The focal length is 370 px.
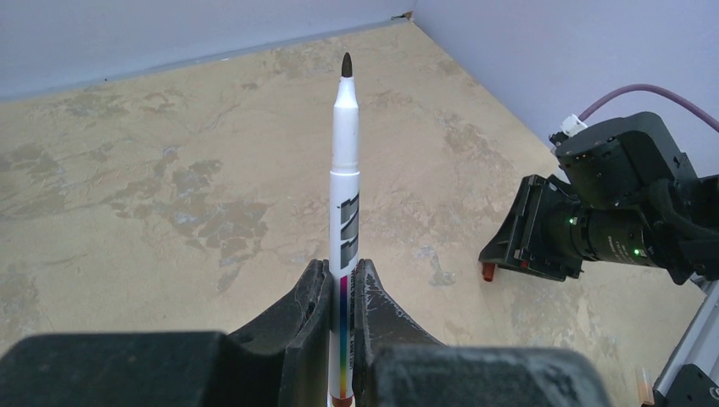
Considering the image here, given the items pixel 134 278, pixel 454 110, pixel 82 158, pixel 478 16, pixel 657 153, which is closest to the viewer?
pixel 657 153

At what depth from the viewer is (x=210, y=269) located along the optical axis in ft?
1.247

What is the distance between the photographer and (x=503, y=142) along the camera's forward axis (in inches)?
24.21

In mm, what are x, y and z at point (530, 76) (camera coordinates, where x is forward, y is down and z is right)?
(655, -236, 299)

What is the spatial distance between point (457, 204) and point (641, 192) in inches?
10.05

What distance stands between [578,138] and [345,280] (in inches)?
9.99

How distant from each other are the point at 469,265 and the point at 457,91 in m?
0.350

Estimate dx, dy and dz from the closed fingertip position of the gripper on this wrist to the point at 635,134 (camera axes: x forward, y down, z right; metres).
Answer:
(0.107, -0.075, 0.199)

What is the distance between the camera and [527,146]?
626 millimetres

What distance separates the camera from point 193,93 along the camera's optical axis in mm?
506

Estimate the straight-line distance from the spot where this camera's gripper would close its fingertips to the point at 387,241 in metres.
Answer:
0.307

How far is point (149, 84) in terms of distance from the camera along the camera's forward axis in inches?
19.49

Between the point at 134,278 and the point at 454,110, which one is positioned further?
the point at 454,110

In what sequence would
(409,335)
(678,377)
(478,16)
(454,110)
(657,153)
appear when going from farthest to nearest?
(478,16)
(454,110)
(678,377)
(657,153)
(409,335)

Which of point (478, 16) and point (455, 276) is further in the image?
point (478, 16)

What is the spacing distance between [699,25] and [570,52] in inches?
6.20

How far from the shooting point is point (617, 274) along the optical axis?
517 mm

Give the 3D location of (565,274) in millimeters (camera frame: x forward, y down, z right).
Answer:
(387, 71, 215)

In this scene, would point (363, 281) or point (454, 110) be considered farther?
point (454, 110)

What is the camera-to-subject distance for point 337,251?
123 mm

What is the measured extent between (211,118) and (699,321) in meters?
0.730

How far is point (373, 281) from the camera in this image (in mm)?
113

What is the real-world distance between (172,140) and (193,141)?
2.5 cm

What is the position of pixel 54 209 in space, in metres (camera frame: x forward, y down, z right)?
(0.373, 0.002, -0.321)

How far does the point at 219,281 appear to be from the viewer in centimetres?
37.6

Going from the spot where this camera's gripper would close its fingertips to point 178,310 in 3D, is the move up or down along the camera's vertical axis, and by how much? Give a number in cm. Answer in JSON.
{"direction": "down", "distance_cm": 7.6}

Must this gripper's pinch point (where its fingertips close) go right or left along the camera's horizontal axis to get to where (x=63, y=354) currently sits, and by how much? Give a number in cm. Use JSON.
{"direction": "left", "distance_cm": 1.9}
